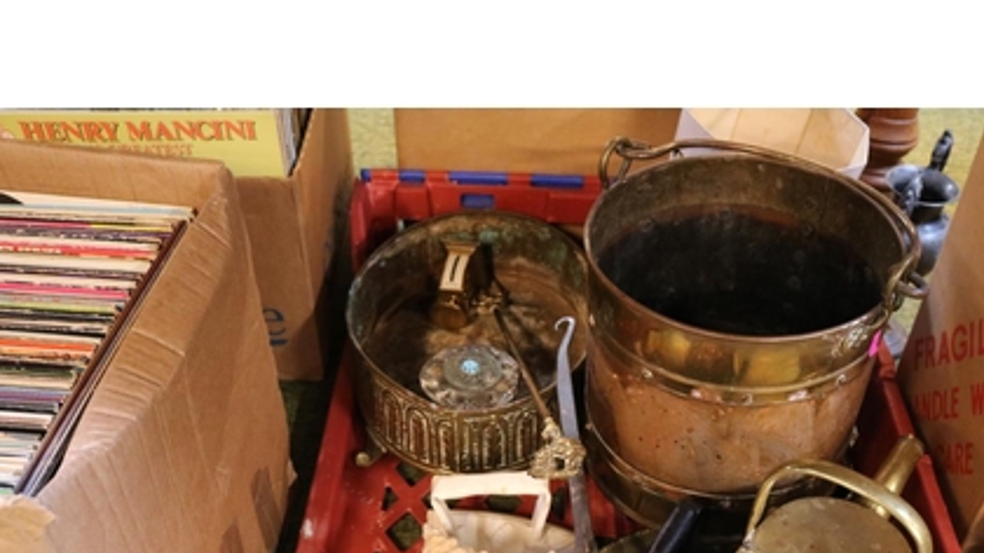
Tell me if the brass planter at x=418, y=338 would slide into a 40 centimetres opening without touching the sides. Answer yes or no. Yes.
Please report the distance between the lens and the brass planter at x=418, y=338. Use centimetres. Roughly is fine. 105 centimetres.
